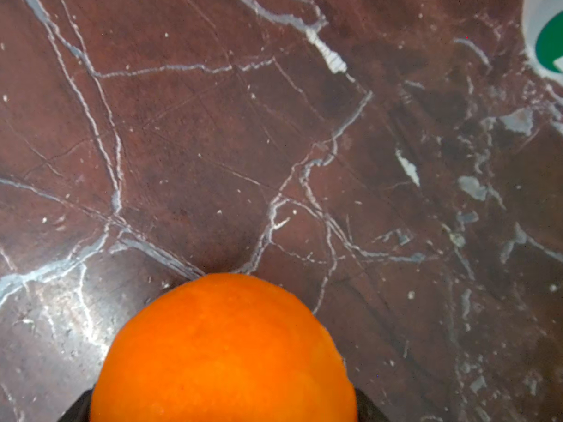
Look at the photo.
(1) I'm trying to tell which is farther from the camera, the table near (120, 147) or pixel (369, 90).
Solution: pixel (369, 90)
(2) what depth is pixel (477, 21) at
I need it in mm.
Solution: 148
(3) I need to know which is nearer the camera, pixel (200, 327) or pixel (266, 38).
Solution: pixel (200, 327)
